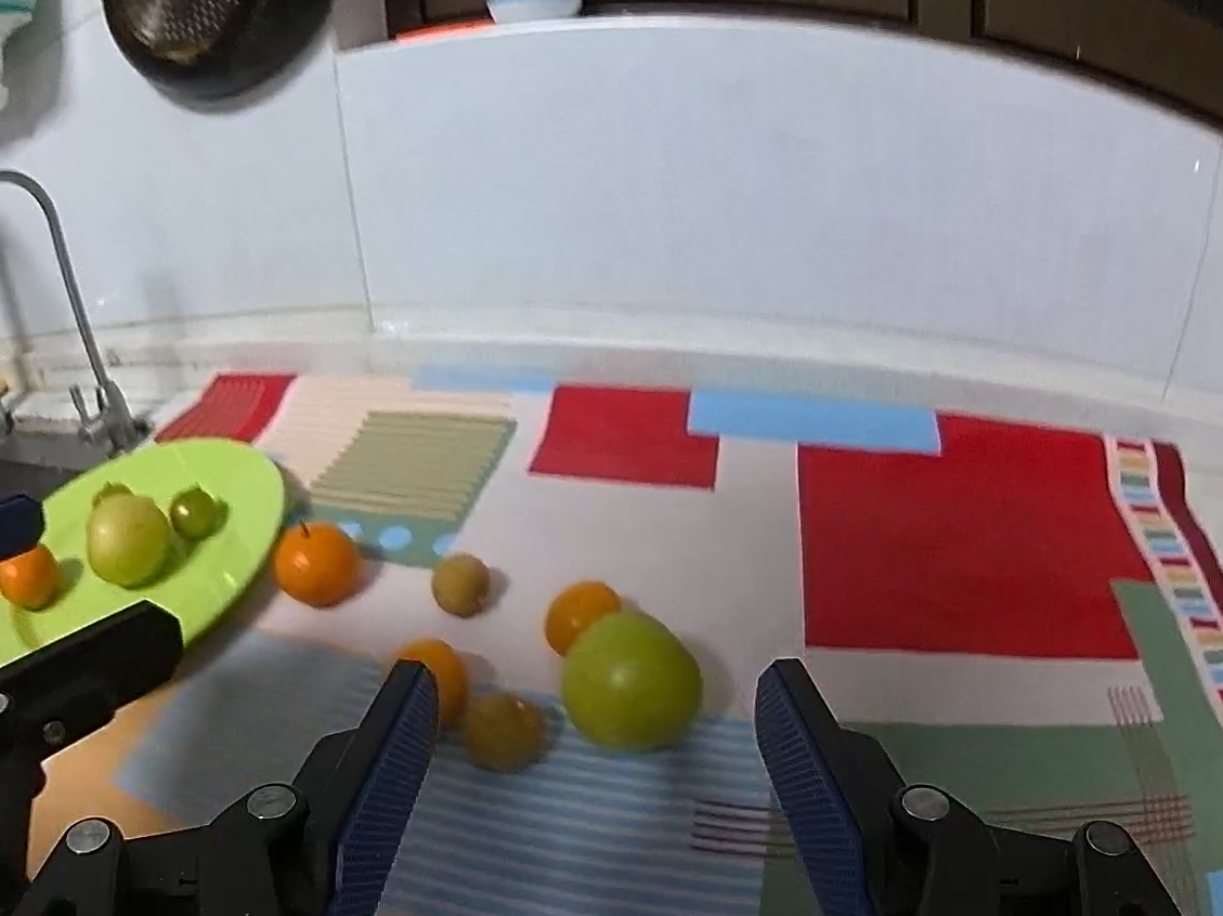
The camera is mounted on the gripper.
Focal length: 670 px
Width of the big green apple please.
2.0 inches

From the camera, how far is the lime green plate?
13.7 inches

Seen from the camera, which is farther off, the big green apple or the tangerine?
the tangerine

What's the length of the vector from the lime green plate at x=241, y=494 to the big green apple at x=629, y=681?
10.4 inches

